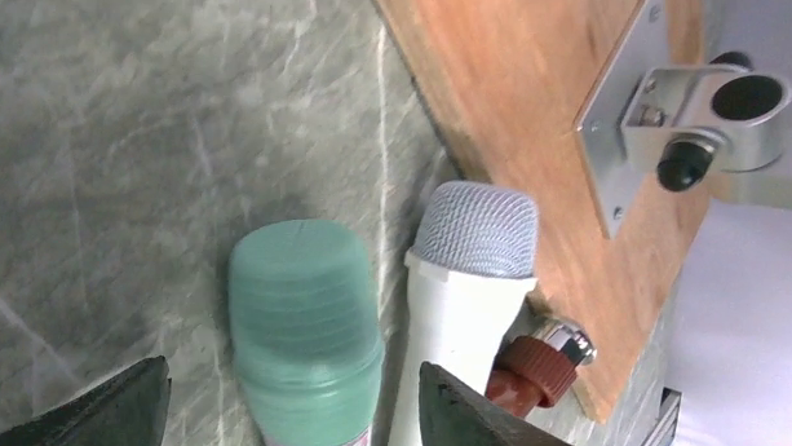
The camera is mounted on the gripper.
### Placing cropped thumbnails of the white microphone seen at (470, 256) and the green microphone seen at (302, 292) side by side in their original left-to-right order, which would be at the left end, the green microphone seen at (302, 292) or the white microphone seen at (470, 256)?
The green microphone.

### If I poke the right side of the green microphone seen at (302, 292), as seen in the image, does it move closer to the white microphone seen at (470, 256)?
No.

